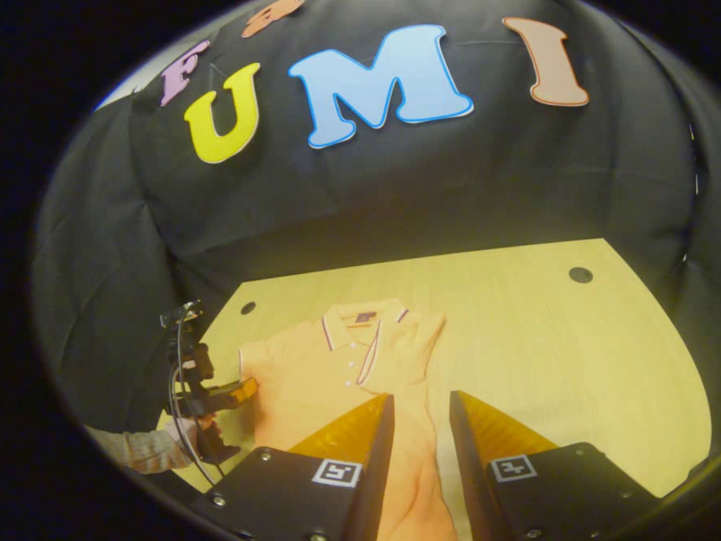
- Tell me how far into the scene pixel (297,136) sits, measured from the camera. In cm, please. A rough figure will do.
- Approximately 54 centimetres.
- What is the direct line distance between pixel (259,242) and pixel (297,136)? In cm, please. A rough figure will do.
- 37 centimetres
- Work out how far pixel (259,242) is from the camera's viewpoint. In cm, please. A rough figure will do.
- Depth: 75 centimetres.
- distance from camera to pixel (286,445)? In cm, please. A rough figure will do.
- Approximately 28 centimetres.
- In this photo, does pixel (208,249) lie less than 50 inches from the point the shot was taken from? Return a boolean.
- True
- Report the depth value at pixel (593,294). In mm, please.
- Roughly 340 millimetres from the viewpoint.
